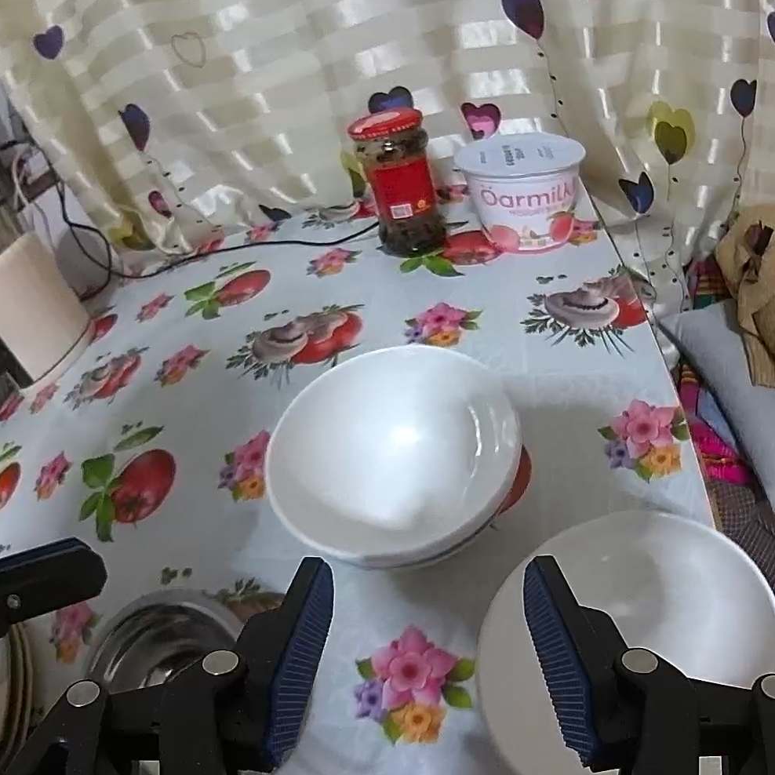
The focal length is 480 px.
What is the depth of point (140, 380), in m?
0.414
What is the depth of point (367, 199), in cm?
53.7
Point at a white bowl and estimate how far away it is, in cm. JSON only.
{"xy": [396, 452], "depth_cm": 23.5}
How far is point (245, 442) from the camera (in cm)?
32.6
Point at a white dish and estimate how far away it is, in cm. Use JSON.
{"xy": [680, 591], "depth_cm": 16.1}
